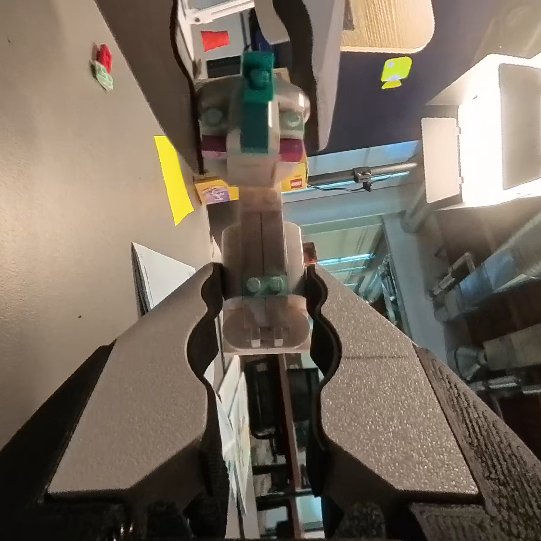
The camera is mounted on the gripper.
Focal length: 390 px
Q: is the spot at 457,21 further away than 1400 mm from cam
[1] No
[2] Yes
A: 2
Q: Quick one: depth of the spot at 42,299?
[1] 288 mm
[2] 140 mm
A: 2
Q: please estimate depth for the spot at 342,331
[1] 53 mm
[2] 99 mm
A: 2
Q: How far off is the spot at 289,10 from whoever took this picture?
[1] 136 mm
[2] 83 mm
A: 1
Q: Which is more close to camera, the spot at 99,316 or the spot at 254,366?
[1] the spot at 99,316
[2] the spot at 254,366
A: 1
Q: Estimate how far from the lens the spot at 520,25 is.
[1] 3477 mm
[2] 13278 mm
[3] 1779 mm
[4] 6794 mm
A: 3
